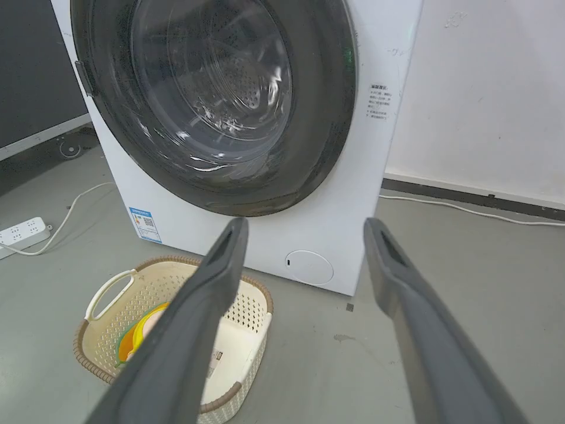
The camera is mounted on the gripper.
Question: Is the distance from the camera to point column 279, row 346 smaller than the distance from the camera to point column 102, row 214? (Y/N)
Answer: Y.

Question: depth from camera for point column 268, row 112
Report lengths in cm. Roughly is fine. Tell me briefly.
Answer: The estimated depth of point column 268, row 112 from the camera is 51 cm.

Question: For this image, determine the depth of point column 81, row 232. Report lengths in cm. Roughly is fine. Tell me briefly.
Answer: Point column 81, row 232 has a depth from the camera of 91 cm.

